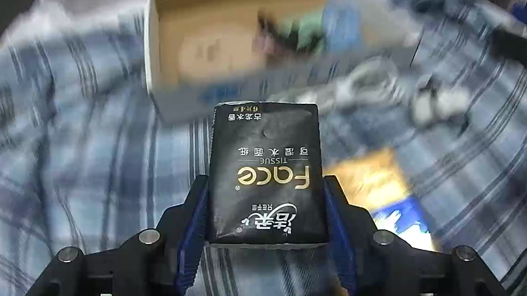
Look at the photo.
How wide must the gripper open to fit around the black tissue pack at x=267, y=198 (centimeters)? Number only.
4.4
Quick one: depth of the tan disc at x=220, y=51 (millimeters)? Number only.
248
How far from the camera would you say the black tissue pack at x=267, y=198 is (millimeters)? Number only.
104
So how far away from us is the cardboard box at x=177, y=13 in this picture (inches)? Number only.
12.8
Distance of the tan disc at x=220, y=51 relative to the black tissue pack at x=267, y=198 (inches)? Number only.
6.8
